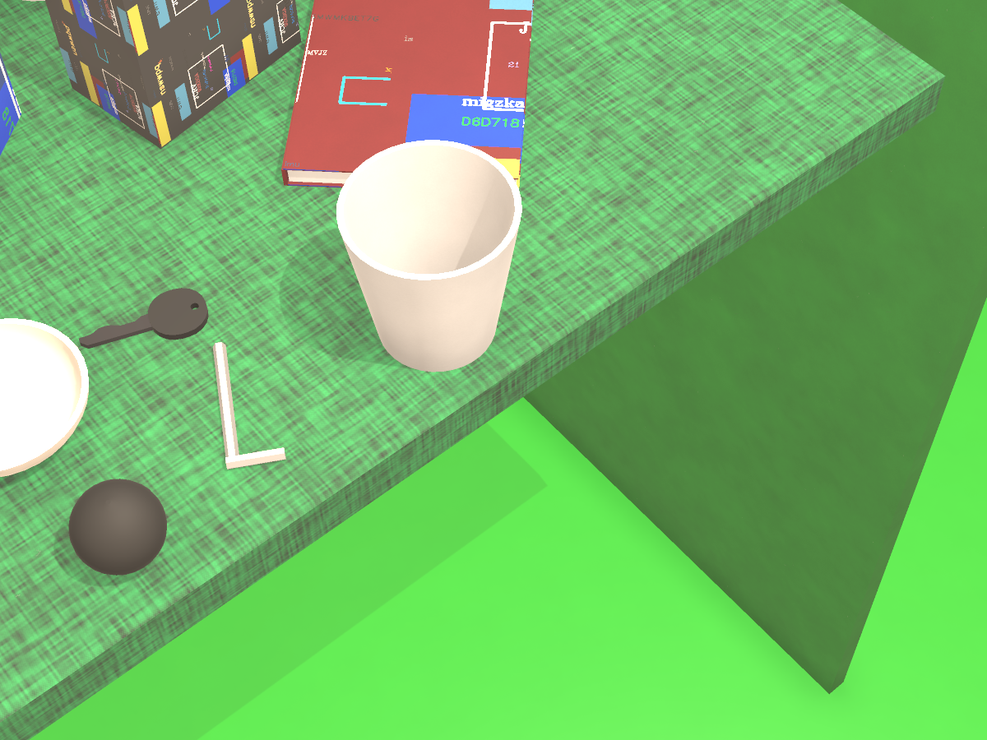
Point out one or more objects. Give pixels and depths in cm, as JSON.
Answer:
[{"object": "hex key", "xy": [229, 418], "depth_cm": 72.6}, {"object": "ball", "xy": [118, 527], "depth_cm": 65.8}]

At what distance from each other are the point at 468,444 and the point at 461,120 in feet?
3.218

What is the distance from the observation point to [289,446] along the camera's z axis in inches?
28.50

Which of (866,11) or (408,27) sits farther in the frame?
(866,11)

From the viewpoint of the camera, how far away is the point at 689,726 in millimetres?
1586

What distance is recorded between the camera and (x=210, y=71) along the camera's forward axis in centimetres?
82.7

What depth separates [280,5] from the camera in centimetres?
84.2

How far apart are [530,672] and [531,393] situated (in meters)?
0.323

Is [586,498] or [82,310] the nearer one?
[82,310]

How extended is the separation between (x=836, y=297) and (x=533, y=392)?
0.609m

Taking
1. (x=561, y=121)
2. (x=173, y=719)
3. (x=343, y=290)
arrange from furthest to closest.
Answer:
(x=173, y=719)
(x=561, y=121)
(x=343, y=290)

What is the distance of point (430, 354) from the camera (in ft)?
2.400

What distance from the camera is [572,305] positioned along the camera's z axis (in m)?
0.768

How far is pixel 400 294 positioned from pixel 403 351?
0.176ft

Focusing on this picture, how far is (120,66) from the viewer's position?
797 millimetres

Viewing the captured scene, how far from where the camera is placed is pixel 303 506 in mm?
705

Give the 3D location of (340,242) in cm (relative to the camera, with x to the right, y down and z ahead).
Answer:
(-7.4, -6.2, 79.2)

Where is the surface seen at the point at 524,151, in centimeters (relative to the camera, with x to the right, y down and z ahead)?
(1.6, -11.0, 82.6)
